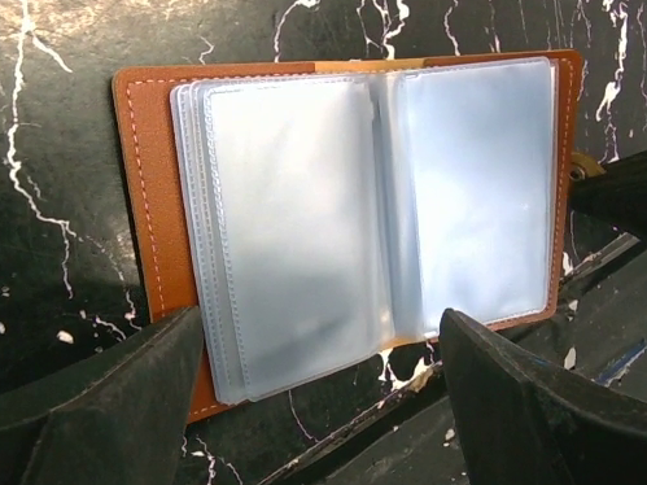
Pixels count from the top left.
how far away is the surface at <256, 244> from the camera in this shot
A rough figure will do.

15 cm.

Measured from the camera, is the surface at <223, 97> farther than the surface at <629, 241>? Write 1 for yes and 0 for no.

0

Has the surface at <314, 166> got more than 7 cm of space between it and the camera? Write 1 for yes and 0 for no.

1

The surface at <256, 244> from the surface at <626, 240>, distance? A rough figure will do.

23 cm.

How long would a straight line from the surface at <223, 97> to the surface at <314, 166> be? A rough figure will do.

3 cm.

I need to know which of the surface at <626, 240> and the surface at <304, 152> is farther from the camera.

The surface at <626, 240>.

